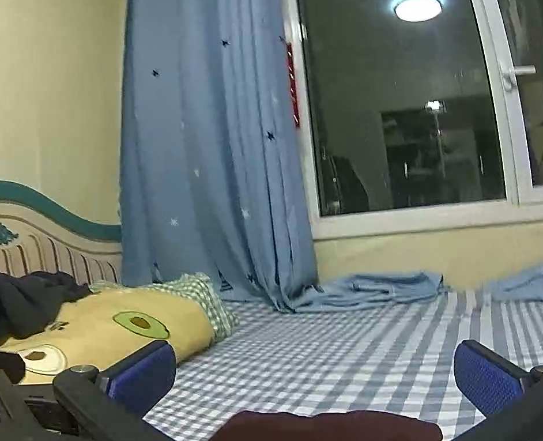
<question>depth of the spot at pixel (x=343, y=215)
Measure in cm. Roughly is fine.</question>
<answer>about 172 cm</answer>
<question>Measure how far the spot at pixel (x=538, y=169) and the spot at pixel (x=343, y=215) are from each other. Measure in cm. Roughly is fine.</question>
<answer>about 81 cm</answer>
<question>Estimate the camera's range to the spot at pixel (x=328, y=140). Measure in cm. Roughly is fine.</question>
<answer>about 180 cm</answer>
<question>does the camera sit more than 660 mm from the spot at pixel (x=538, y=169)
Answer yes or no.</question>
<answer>yes</answer>
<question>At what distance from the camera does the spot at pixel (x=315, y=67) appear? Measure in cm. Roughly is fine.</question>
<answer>about 182 cm</answer>
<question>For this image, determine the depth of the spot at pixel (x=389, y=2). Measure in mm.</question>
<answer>about 1667 mm</answer>
